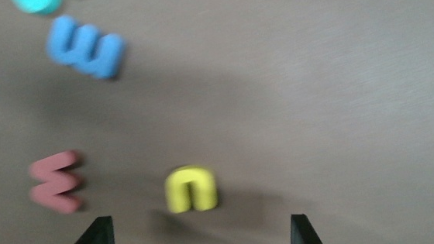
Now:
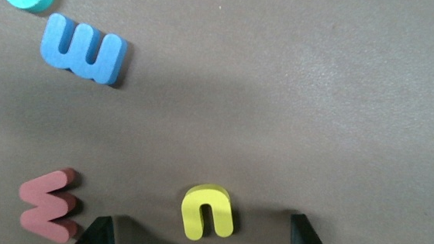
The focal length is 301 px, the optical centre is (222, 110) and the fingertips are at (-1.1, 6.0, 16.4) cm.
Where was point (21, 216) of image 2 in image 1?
[30, 191]
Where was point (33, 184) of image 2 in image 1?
[42, 163]
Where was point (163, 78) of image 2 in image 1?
[156, 73]
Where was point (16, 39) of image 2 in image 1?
[24, 38]
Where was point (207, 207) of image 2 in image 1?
[191, 184]
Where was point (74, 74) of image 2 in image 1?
[77, 69]
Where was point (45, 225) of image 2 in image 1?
[51, 198]
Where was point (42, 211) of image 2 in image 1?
[49, 187]
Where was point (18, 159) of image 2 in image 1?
[29, 142]
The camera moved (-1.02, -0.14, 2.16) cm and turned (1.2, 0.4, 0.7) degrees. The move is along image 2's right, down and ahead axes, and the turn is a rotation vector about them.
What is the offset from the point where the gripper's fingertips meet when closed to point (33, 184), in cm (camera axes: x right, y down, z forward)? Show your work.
Same point in image 1: (42, 163)
Lens distortion: small
With the camera's turn undone = (42, 163) rotated by (-1.2, -0.4, -0.7) degrees = (39, 172)
Disparity in y = 172 - 184 = -12 px
Pixels from centre = 172 - 110 = 62 px
Depth = (focal length * move down - pixels from centre * move ahead) / disparity = (301 * (-0.14) - 62 * 2.16) / (-12) = (-42.14 - 133.92) / (-12) = -176.06 / (-12) = 14.7 cm
Right of the camera = (x - centre x) * depth / focal length = (33 - 222) * 14.7 / 301 = -9.2 cm
Down from the camera = (y - centre y) * depth / focal length = (184 - 110) * 14.7 / 301 = 3.6 cm
From the fingertips = (right, down, depth) - fingertips = (-9.2, 3.6, 14.7) - (-1.1, 6.0, 16.4) = (-8.1, -2.4, -1.7) cm
Would closing now pinch that exact spot? no
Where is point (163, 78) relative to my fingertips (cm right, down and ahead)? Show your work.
Same point in image 1: (156, 73)
Lens distortion: small, but the parallax is too slight for a reliable depth
Depth by eye ~ 14.6 cm
Right of the camera = (x - centre x) * depth / focal length = (163 - 222) * 14.6 / 301 = -2.9 cm
Down from the camera = (y - centre y) * depth / focal length = (78 - 110) * 14.6 / 301 = -1.6 cm
From the fingertips = (right, down, depth) - fingertips = (-2.9, -1.6, 14.6) - (-1.1, 6.0, 16.4) = (-1.8, -7.6, -1.8) cm
Would closing now pinch that exact spot? no
